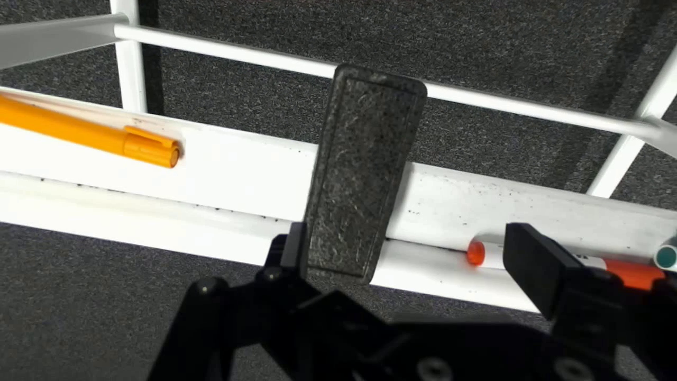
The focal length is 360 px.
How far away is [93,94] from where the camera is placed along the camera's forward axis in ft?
3.39

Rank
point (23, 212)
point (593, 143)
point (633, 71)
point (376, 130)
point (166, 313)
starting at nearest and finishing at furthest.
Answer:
point (376, 130) → point (23, 212) → point (633, 71) → point (593, 143) → point (166, 313)

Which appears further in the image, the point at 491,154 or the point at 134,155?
the point at 491,154

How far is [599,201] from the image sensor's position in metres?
0.24

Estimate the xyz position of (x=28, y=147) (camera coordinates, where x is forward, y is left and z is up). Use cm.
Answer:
(25.0, 21.0, 2.9)

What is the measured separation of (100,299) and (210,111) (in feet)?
3.17

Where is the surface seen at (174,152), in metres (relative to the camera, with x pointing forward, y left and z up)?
(0.235, 0.103, 0.024)

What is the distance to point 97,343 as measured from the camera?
1.58m

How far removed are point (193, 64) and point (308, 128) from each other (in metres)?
0.35

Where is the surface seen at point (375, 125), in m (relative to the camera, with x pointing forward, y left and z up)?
(0.211, -0.025, 0.038)

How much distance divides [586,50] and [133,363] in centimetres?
205.4

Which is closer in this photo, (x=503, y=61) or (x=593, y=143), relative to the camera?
(x=503, y=61)

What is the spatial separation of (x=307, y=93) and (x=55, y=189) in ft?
2.62

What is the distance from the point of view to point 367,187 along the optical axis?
227 millimetres

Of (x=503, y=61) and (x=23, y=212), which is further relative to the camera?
(x=503, y=61)

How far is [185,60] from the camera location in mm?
970

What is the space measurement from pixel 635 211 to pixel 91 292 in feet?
5.57

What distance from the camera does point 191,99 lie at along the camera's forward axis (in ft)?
3.36

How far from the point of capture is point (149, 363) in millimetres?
1635

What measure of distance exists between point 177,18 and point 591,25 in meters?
1.03

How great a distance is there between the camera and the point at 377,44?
92.8 centimetres

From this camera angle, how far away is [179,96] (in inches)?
40.19

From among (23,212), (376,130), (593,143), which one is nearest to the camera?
(376,130)
